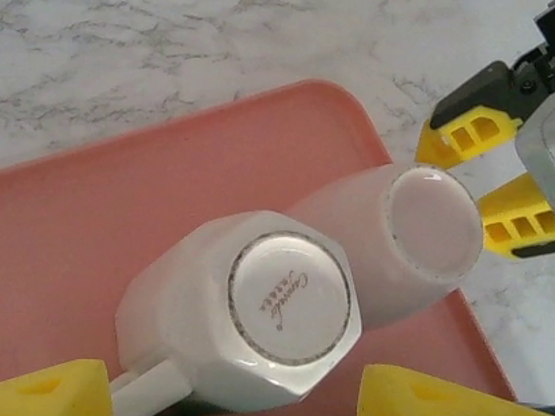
Q1. Hey, the gripper's getting a bit close to the pink faceted mug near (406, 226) — which way should it scoot sideways to line up?
A1. right

Q2. The pink tray near (33, 247) is where the pink faceted mug has to end up. Which way does it move, left or right?
A2. left

